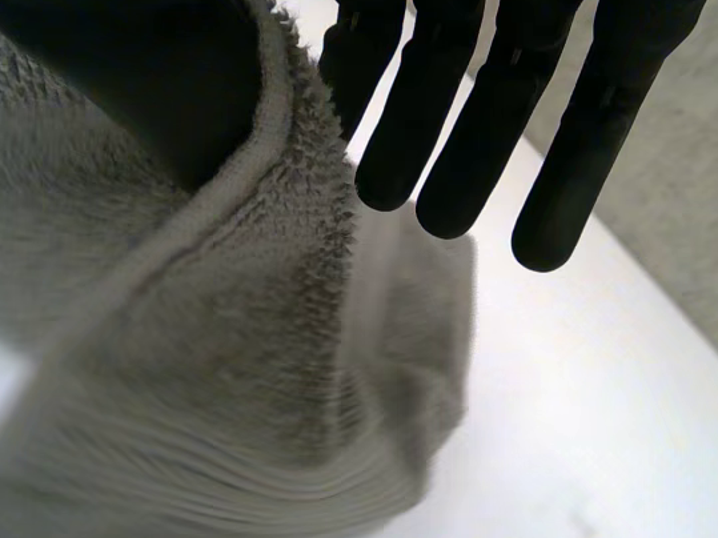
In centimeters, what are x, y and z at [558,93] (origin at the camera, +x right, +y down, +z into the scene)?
(23.9, -21.0, 61.1)

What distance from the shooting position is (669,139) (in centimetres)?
55.1

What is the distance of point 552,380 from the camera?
1.214ft

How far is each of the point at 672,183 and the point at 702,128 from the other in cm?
6.4

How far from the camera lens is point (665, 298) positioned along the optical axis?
0.59 meters

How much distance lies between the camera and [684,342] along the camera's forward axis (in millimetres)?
544

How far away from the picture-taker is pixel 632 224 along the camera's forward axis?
0.60 meters

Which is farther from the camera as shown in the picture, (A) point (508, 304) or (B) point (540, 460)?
(A) point (508, 304)

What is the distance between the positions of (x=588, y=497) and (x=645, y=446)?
98 millimetres

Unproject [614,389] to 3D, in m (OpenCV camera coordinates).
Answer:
(0.203, 0.096, 0.410)

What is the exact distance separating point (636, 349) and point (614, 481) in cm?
16.9

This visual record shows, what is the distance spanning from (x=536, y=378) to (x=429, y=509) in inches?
5.66

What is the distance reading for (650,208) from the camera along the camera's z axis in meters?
0.59

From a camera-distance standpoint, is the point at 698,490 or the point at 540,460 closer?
the point at 540,460

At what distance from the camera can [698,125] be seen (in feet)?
1.74

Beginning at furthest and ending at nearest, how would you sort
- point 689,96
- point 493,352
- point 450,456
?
point 689,96 > point 493,352 > point 450,456

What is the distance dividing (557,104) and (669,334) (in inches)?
11.51

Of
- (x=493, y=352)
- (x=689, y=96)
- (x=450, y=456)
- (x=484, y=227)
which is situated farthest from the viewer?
(x=689, y=96)

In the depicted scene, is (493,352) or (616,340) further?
(616,340)

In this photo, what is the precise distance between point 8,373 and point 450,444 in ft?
0.68

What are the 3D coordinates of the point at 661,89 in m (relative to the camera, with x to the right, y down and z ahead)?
(0.325, -0.193, 0.542)

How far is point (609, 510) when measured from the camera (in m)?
0.32

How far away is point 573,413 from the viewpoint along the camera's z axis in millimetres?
361
